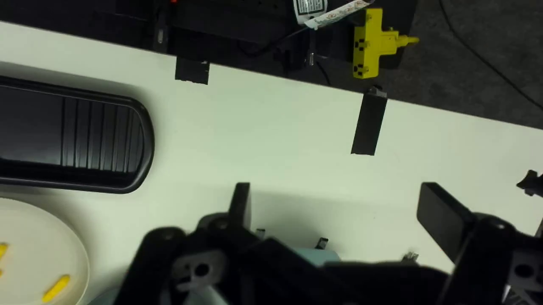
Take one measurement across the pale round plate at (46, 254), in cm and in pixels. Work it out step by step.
Physical size ≈ 12.1 cm
Edge pixels: (6, 251), (85, 251)
Size in pixels = 85 − 6 = 79 px
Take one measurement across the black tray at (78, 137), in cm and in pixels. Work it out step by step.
Physical size ≈ 14.8 cm
Edge pixels: (70, 188), (79, 89)
Size in pixels = √((79 − 70)² + (188 − 89)²) = 99 px
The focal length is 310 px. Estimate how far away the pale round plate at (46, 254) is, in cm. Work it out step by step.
Depth = focal length × physical size ÷ size in pixels = 310 × 12.1 ÷ 79 = 47.5 cm
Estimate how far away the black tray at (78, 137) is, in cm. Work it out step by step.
Depth = focal length × physical size ÷ size in pixels = 310 × 14.8 ÷ 99 = 46.3 cm
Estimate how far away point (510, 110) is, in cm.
158.6
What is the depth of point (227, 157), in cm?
52.9
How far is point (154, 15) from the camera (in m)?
0.435
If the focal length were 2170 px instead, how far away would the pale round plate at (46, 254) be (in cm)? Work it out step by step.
Depth = focal length × physical size ÷ size in pixels = 2170 × 12.1 ÷ 79 = 332.4 cm
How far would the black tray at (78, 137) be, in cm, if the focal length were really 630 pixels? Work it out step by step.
Depth = focal length × physical size ÷ size in pixels = 630 × 14.8 ÷ 99 = 94.2 cm
